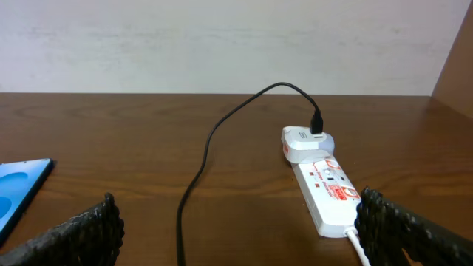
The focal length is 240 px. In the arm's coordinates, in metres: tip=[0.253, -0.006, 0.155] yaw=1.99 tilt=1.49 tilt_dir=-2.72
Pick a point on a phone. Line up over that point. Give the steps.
Phone: at (24, 174)
Spot straight below the gripper: below the image
Gap right in the image ≈ -0.294 m
Gap up in the image ≈ 0.190 m
Image right, in the arm's axes = (cos(yaw), sin(yaw)) = (cos(1.99), sin(1.99)) = (-0.407, 0.913)
Image up, in the arm's axes = (-sin(yaw), cos(yaw)) = (-0.913, -0.407)
Move = gap right × image right + gap up × image up = -0.294 × (-0.407, 0.913) + 0.190 × (-0.913, -0.407) = (-0.054, -0.346) m
Goal = tip + move = (0.253, -0.006) + (-0.054, -0.346) = (0.199, -0.352) m
Length of the move = √((-0.054)² + (-0.346)²) = 0.350 m
Already lined up (within 0.02 m)? 0.350 ≥ 0.02, so no
